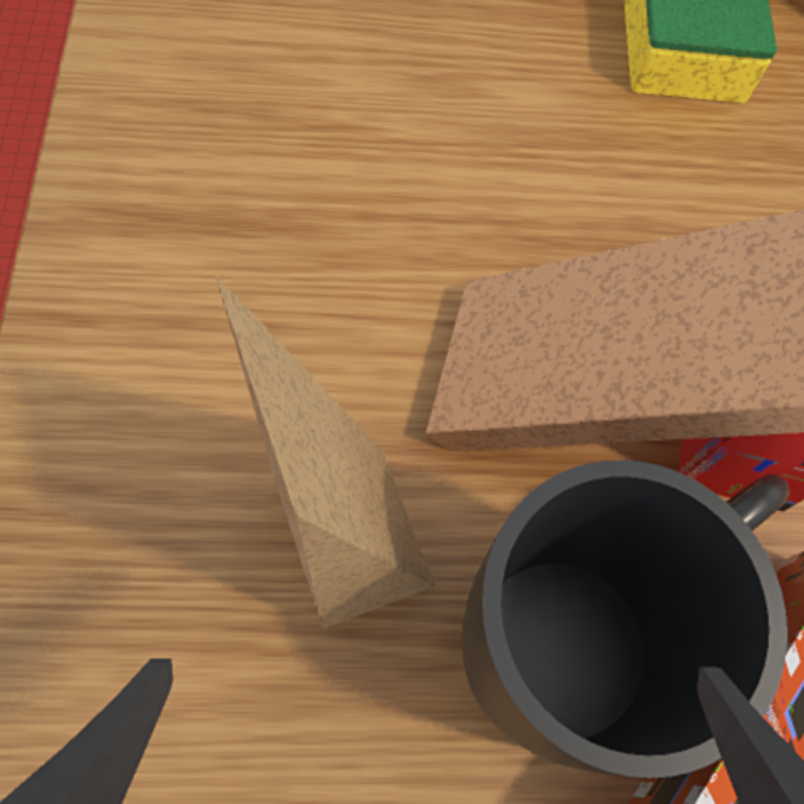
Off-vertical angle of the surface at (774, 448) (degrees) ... 0 deg
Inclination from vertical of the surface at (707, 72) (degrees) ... 0 deg
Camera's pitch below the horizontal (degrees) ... 67 deg
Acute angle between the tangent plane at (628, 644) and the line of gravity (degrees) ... 90 deg
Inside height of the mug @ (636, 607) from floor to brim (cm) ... 9 cm
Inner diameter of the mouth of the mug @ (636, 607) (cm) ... 7 cm
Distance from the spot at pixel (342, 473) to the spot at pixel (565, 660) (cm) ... 12 cm
